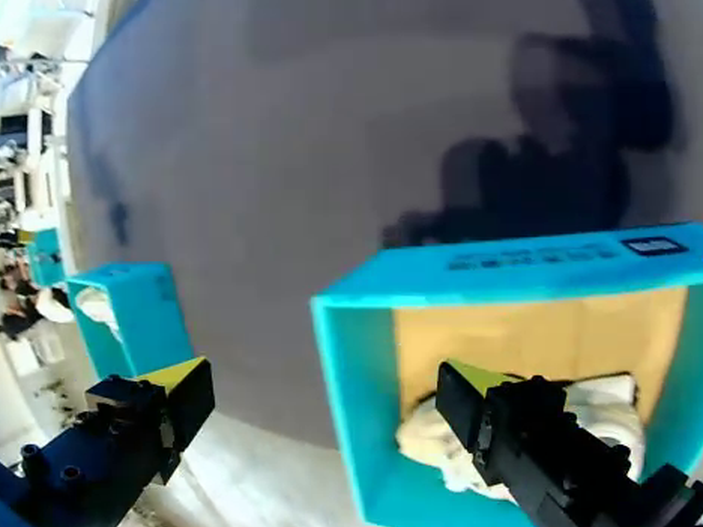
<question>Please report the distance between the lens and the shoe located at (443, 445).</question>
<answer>28.4 cm</answer>
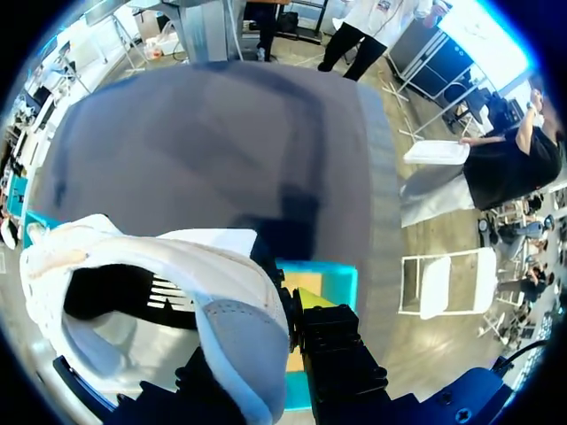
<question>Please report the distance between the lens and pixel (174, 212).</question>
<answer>38.1 cm</answer>
